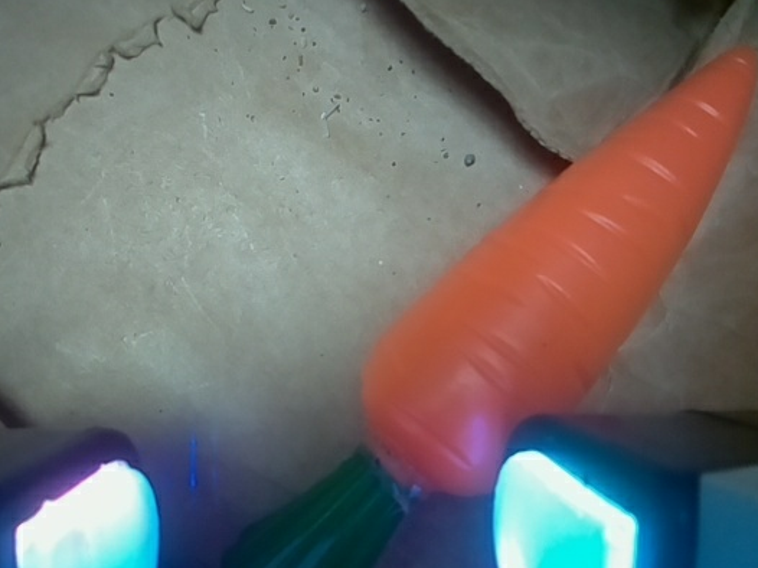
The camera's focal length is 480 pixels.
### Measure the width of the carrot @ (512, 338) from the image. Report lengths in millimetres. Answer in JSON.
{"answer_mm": 25}

